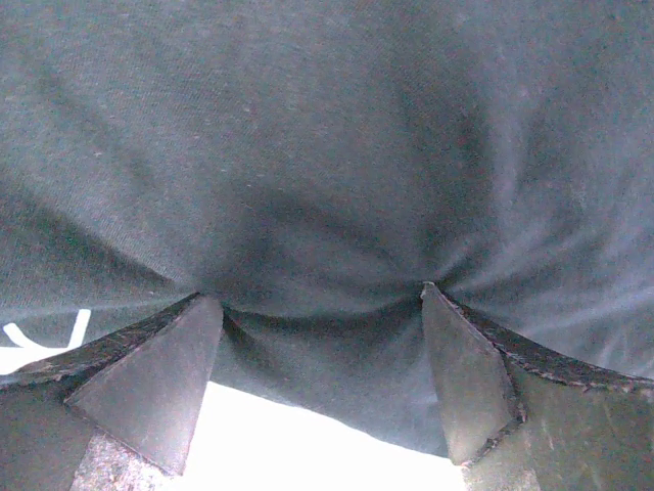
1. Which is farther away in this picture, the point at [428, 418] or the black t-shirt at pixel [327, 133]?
the point at [428, 418]
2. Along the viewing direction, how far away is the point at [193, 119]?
about 10.8 centimeters
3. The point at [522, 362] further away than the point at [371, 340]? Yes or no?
no
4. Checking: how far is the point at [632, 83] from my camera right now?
about 11.2 centimeters
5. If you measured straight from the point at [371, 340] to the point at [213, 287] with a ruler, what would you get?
about 6.1 centimeters
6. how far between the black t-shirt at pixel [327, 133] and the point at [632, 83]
about 8.7 centimeters
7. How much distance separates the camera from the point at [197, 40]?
about 9.9 centimeters
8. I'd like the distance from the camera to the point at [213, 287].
about 13.2 centimeters
